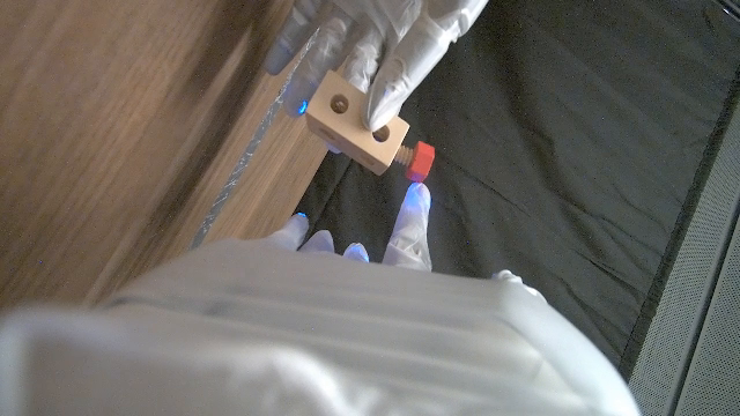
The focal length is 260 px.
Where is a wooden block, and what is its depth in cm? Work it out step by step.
Pixel: (335, 108)
Endpoints: (314, 95), (396, 152)
Apparent span = √((396 − 314)² + (152 − 95)²) = 100 px
Real span ≈ 5.8 cm
Depth = focal length × real span ÷ apparent span = 260 × 5.8 ÷ 100 = 15.1 cm
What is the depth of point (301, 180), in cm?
49.2
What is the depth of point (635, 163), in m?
0.63
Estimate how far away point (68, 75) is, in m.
0.12
